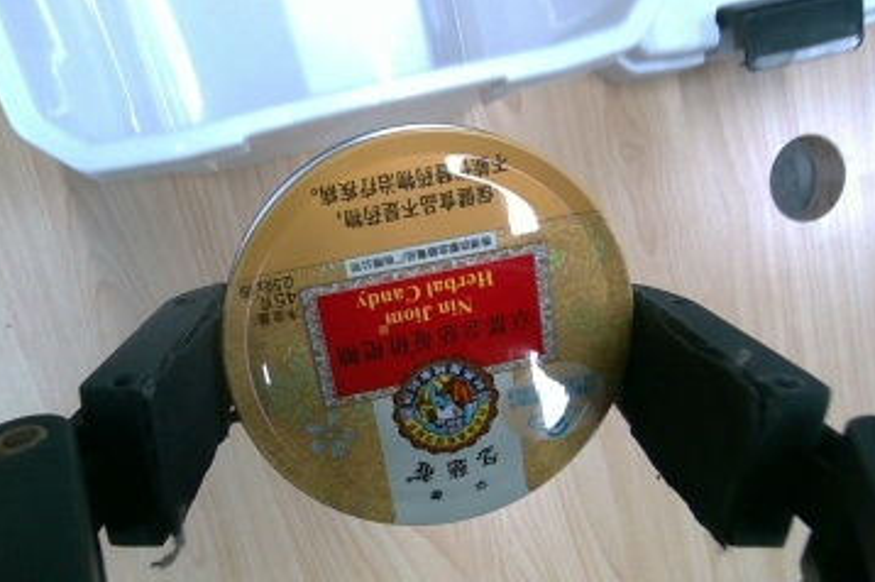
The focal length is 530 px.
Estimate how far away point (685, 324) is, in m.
0.081
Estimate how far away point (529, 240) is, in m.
0.084
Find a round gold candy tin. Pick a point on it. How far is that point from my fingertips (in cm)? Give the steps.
Where the fingertips would meet: pixel (422, 319), depth ≈ 11.2 cm
Round gold candy tin: pixel (428, 306), depth ≈ 8.4 cm
Forward = object depth − fingertip depth = 8.4 − 11.2 = -2.8 cm
Right of the fingertips ≈ -0.1 cm
Down from the fingertips ≈ -0.4 cm
Straight-line distance = √(forward² + right² + down²) = √((-2.8)² + (-0.1)² + (-0.4)²) = 2.8 cm
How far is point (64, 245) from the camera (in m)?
0.247
